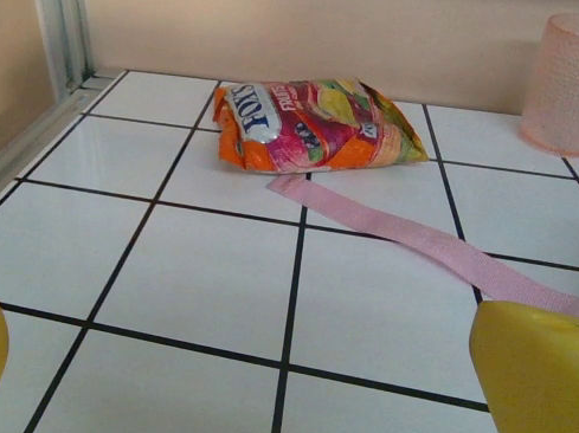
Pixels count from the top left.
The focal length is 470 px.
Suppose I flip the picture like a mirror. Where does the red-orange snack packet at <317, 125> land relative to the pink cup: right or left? right
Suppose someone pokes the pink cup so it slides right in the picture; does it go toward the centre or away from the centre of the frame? away from the centre
